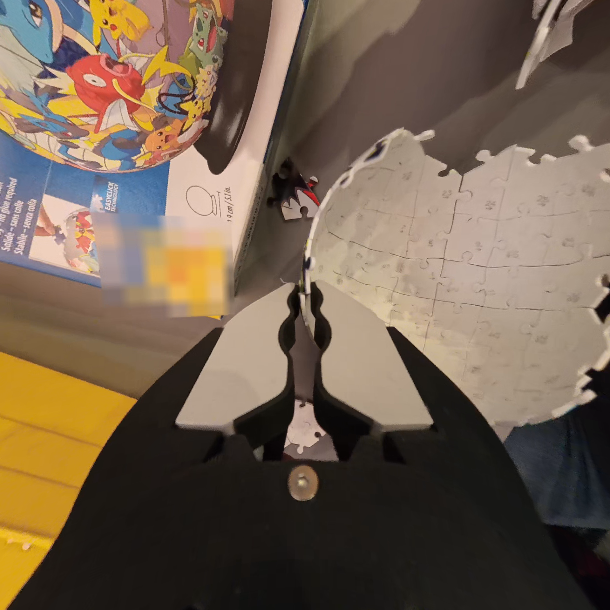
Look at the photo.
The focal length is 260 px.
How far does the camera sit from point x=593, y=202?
0.103 meters
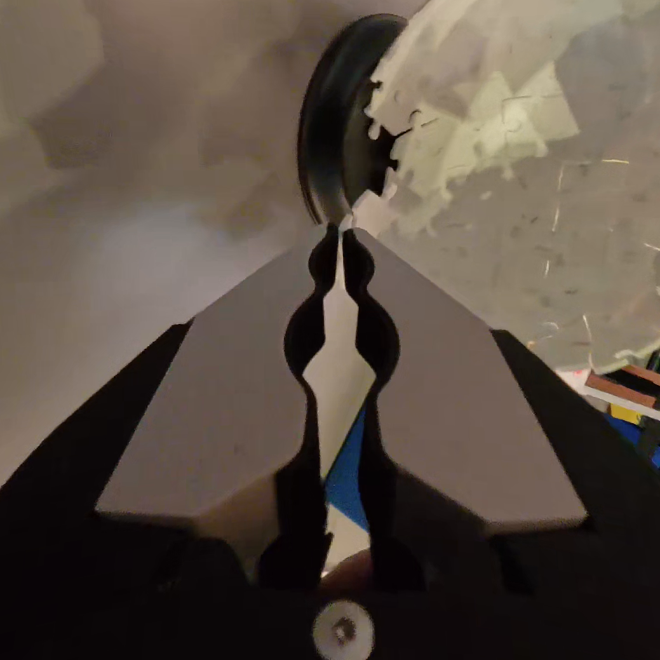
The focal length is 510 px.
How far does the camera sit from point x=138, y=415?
0.079 meters
